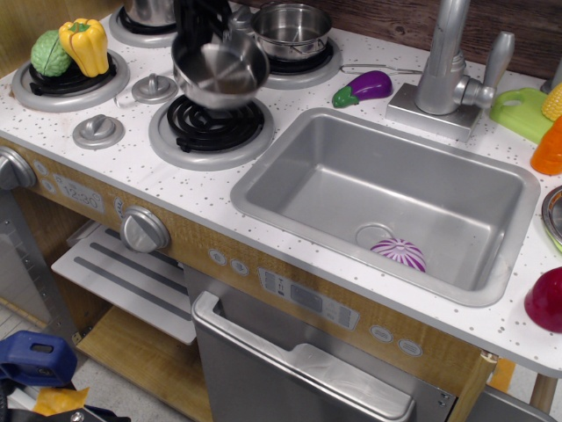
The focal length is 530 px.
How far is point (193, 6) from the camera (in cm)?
50.3
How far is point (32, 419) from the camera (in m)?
0.26
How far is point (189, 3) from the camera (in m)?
0.52
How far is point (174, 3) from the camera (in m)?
0.52
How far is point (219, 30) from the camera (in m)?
0.50
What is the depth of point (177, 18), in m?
0.53
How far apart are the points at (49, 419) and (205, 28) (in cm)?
39.8
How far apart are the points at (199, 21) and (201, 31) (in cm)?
2.3
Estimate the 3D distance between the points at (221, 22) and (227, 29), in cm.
0.9
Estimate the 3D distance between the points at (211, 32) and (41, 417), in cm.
39.7
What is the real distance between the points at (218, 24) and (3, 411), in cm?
36.9
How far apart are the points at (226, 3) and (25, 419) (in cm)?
37.8
